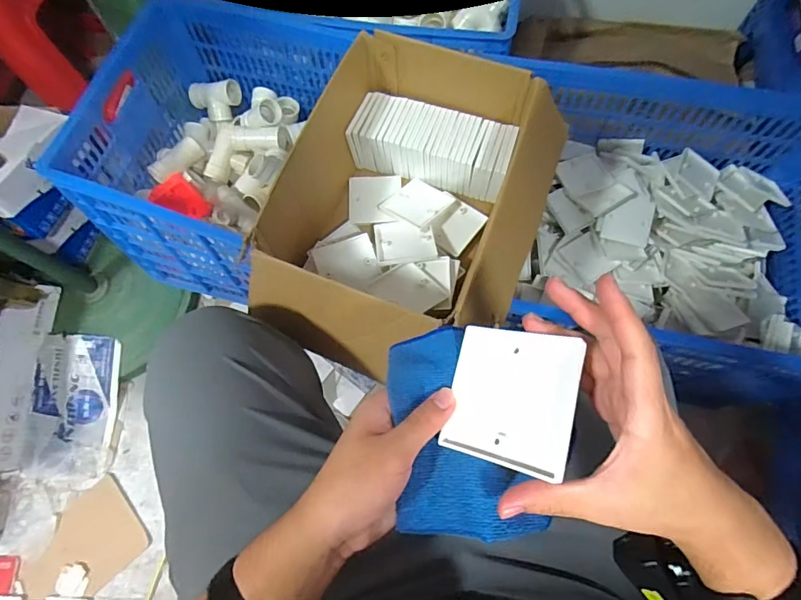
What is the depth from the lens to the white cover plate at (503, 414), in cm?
29.8
